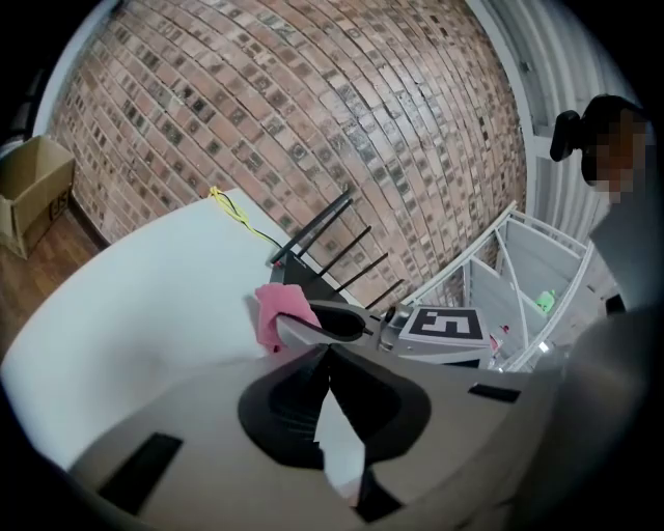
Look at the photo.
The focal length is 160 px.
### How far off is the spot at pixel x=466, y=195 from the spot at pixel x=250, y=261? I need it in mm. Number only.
972

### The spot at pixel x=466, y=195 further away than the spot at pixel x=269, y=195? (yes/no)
yes

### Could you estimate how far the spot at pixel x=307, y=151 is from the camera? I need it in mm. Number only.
430

